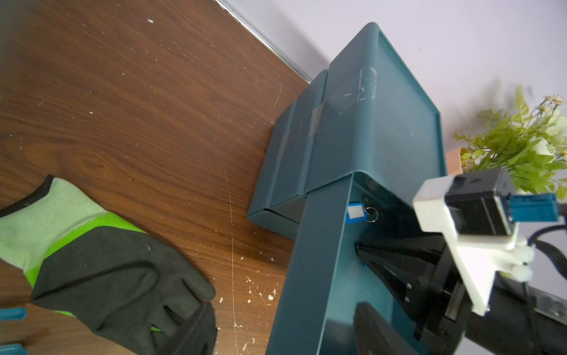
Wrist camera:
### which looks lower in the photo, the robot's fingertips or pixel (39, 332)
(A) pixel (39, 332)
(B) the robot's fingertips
A

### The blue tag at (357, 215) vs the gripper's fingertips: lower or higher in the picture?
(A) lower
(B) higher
B

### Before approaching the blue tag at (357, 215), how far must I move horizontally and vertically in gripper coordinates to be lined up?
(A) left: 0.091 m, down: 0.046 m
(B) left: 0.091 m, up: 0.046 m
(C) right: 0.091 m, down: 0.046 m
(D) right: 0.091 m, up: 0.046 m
C

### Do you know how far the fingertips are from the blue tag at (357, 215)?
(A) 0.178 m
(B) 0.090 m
A

